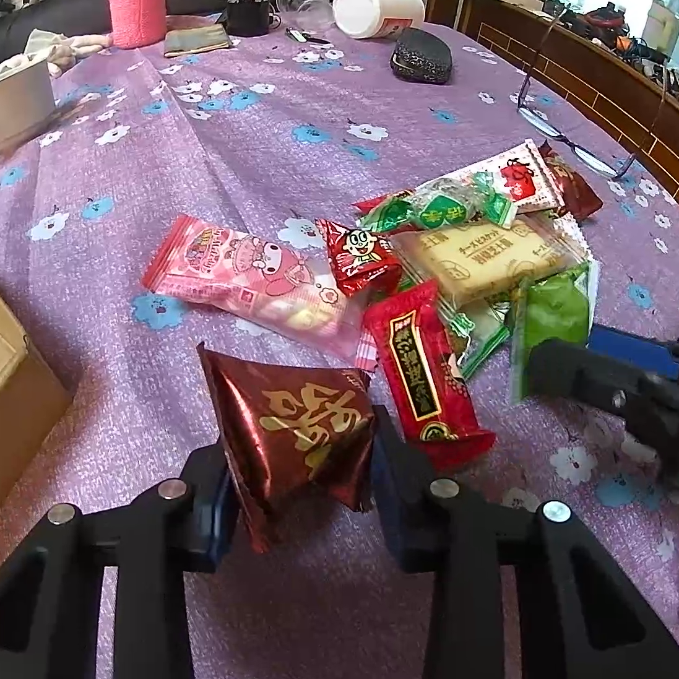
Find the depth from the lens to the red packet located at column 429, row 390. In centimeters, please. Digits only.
11.7
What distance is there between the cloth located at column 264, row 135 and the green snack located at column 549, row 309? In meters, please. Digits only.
0.200
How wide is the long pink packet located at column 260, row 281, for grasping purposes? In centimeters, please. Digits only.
3.2
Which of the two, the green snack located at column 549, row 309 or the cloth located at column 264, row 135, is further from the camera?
cloth
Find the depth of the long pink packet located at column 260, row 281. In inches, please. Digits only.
5.6
